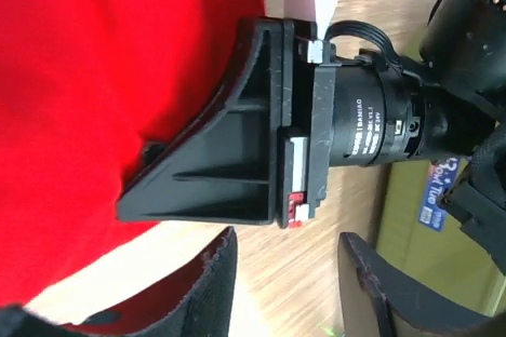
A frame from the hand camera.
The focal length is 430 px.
### Where does the red cloth at pixel (93,29) sit, left or right, with respect to the gripper?
left

### Along the gripper's forward direction, how far do the fingertips have left to the red cloth at pixel (93,29)? (in cm)
around 9.1 centimeters

